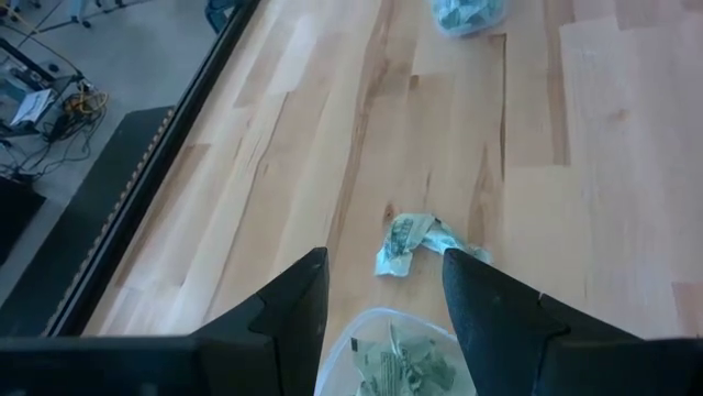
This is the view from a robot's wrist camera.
Question: How far from the camera would you say the spot at 631,196 is, in inches? Tell me briefly.
Answer: The spot at 631,196 has a depth from the camera of 8.9 inches.

Question: Assess if the spot at 145,34 is at a larger distance from the camera than the spot at 192,311.
Answer: Yes

Question: How far does the camera sit from the spot at 621,127, in inches? Tell me briefly.
Answer: The estimated depth of the spot at 621,127 from the camera is 9.9 inches.

Question: is the spot at 126,206 further away than 11 inches from cam
Answer: Yes

Question: What's the depth to the spot at 113,140, in inches? Tell me briefly.
Answer: Measured from the camera, the spot at 113,140 is 87.1 inches away.

Question: How far does the camera sit from the spot at 431,310, in inches? Tell me briefly.
Answer: The camera sees the spot at 431,310 at a depth of 9.2 inches.

Question: Based on this photo, what's the distance between the spot at 621,127 and the spot at 145,34, in inches? Tell me briefly.
Answer: Measured point to point, the spot at 621,127 and the spot at 145,34 are 137.5 inches apart.

Question: Taking depth into account, what's the distance between the spot at 126,206 and the spot at 431,310, in inches? Tell me briefly.
Answer: As the crow flies, the spot at 126,206 to the spot at 431,310 is 13.1 inches.

